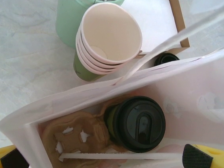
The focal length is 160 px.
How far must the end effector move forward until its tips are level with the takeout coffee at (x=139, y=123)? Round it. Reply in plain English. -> To be level with the takeout coffee at (x=139, y=123), the gripper must still advance 0.12 m.
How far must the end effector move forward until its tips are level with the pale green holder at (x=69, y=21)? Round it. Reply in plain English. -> To be level with the pale green holder at (x=69, y=21), the gripper must still advance 0.23 m.
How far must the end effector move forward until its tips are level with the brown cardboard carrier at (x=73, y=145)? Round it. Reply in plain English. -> To be level with the brown cardboard carrier at (x=73, y=145), the gripper must still advance 0.15 m.
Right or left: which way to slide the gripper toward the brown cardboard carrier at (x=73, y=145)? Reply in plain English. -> In the photo, the brown cardboard carrier at (x=73, y=145) is found to the left of the gripper.
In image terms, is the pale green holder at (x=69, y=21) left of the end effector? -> yes
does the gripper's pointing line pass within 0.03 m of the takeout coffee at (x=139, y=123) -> no
